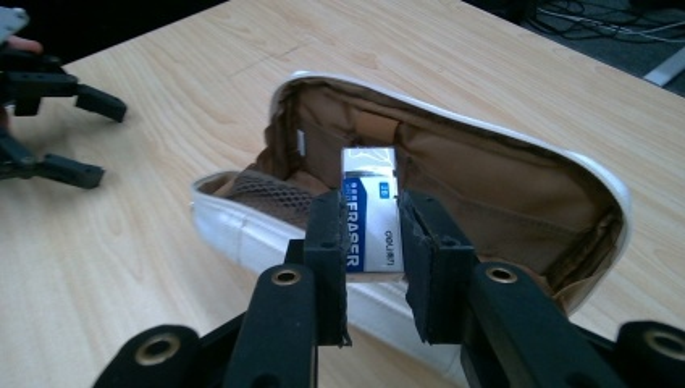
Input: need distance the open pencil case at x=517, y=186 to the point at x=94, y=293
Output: 28.2 centimetres or so.
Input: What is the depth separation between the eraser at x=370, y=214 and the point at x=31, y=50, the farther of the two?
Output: Estimated 20.4 centimetres.
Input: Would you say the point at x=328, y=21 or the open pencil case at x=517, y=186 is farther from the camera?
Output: It would be the point at x=328, y=21.
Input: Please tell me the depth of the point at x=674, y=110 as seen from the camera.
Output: 32.7 centimetres, roughly.
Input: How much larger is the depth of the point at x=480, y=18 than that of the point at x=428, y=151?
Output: The point at x=480, y=18 sits 22.8 centimetres further back.
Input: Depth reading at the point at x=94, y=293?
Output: About 24.3 centimetres from the camera.
